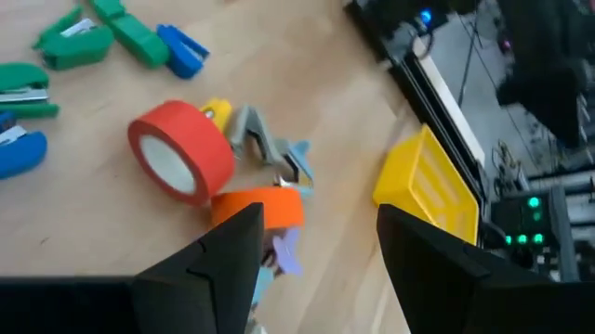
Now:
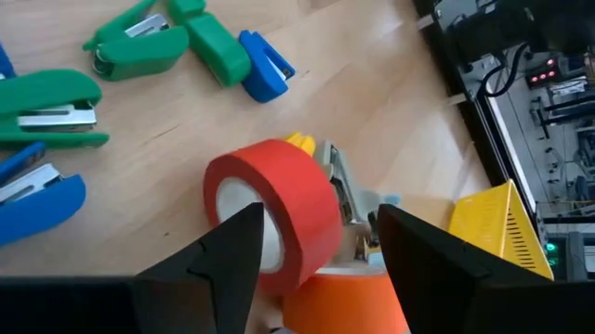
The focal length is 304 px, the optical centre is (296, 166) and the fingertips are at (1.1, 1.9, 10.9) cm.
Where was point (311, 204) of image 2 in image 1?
[208, 148]
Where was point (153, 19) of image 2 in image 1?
[84, 22]
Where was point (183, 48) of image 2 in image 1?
[109, 42]
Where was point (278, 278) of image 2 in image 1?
[196, 198]
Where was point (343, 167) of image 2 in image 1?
[259, 123]
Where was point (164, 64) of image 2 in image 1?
[96, 55]
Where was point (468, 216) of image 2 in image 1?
[393, 162]
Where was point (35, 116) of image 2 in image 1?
[3, 95]
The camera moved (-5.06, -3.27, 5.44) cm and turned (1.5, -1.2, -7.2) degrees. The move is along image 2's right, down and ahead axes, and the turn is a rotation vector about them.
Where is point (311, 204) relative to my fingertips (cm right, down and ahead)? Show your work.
Same point in image 1: (208, 148)
Lens distortion: small
With the camera's turn undone = (208, 148) rotated by (-1.5, 1.2, 7.2) degrees = (217, 146)
Parallax in x = 217 − 311 = -94 px
Pixels from centre = 217 − 296 = -79 px
Depth = (focal length × move right − pixels from centre × move ahead) / parallax = (304 × (-5.06) − (-79) × 5.44) / (-94) = (-1538.24 − (-429.76)) / (-94) = -1108.48 / (-94) = 11.8 cm
Right of the camera = (x − centre x) × depth / focal length = (311 − 296) × 11.8 / 304 = 0.6 cm
Down from the camera = (y − centre y) × depth / focal length = (204 − 166) × 11.8 / 304 = 1.5 cm
From the fingertips = (right, down, depth) − fingertips = (0.6, 1.5, 11.8) − (1.1, 1.9, 10.9) = (-0.5, -0.4, 0.9) cm
Would the fingertips close on that exact spot? maybe
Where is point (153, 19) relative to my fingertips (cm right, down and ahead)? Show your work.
Same point in image 1: (84, 22)
Lens distortion: small, but the parallax is too slight for a reliable depth
Estimated depth ≈ 13.0 cm
Right of the camera = (x − centre x) × depth / focal length = (153 − 296) × 13.0 / 304 = -6.1 cm
Down from the camera = (y − centre y) × depth / focal length = (19 − 166) × 13.0 / 304 = -6.3 cm
From the fingertips = (right, down, depth) − fingertips = (-6.1, -6.3, 13.0) − (1.1, 1.9, 10.9) = (-7.2, -8.2, 2.1) cm
Would the fingertips close on that exact spot? no
